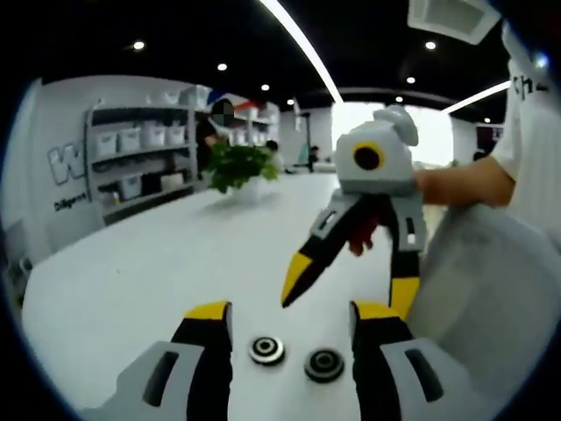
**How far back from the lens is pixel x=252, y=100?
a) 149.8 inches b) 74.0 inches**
a

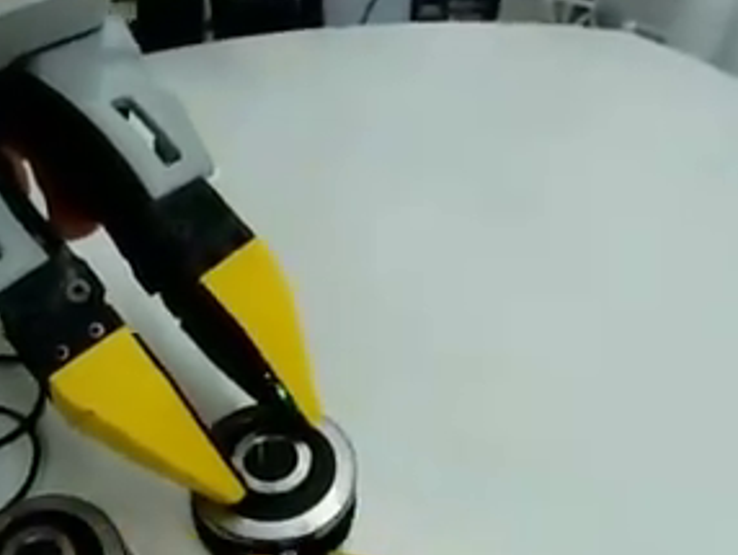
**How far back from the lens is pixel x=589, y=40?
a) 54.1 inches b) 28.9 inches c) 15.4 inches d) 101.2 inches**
b

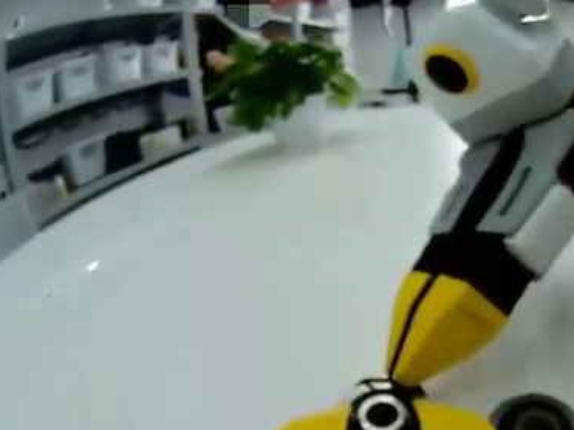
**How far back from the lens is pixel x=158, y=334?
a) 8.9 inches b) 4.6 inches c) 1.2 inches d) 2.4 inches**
a

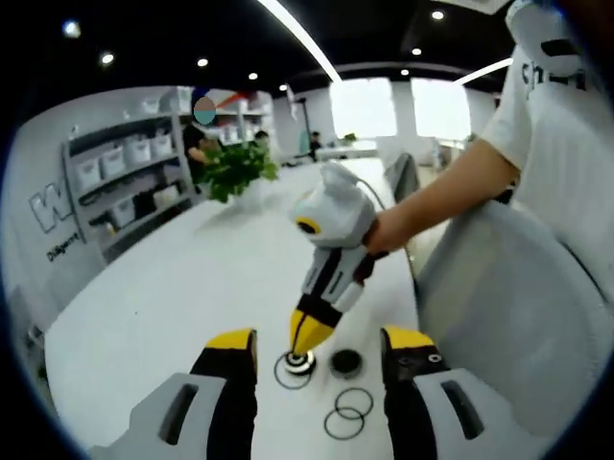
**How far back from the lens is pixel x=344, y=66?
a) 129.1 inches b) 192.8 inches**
a

